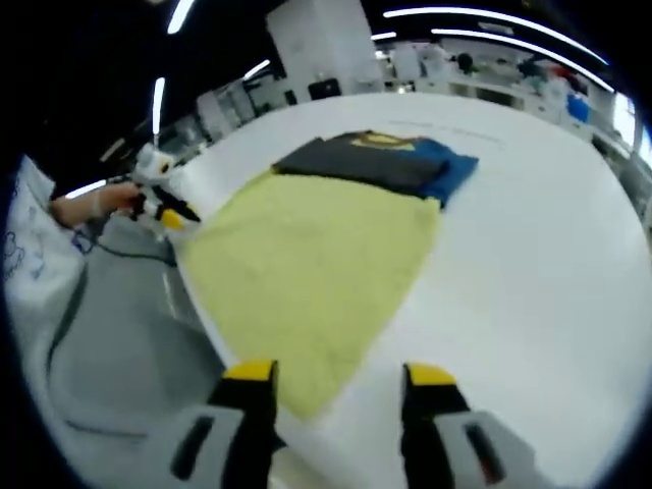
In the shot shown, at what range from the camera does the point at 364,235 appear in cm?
21.2

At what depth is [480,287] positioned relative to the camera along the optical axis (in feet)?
0.475

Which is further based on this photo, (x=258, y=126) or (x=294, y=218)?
(x=258, y=126)

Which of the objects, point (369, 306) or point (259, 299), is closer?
point (369, 306)

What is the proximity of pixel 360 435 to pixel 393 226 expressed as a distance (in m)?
0.187

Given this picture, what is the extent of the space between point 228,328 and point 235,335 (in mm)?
14

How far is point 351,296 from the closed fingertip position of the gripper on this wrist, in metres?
0.053

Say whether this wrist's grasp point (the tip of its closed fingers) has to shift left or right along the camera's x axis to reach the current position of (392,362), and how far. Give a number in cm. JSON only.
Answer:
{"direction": "right", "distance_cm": 2.8}

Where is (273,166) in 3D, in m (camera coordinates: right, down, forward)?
(-0.126, -0.196, 0.387)

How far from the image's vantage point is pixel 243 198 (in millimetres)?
358

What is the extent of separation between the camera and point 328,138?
1.506 feet

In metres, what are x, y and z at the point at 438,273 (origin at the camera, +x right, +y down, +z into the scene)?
(0.086, 0.008, 0.165)

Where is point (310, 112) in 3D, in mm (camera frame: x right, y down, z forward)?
(-126, -741, 852)

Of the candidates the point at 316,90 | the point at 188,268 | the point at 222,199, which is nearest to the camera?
the point at 188,268

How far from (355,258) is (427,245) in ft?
0.227

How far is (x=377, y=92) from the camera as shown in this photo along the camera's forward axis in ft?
6.952

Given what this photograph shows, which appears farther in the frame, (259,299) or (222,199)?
(222,199)

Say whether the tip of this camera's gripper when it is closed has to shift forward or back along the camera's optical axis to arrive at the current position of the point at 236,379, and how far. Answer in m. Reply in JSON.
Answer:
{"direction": "back", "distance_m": 0.047}

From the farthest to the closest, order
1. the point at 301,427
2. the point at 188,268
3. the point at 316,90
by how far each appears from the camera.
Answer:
the point at 316,90 → the point at 188,268 → the point at 301,427

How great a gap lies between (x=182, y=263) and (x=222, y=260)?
4.43 inches

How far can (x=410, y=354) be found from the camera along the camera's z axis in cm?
13.2

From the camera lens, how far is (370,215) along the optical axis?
230 mm

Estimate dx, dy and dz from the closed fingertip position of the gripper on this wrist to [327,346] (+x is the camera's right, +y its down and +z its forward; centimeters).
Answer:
(-1.8, 0.7, 2.3)

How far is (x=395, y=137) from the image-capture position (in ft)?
1.199

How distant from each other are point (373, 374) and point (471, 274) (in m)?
0.113

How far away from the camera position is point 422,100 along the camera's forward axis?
620 mm

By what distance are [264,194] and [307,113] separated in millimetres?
797
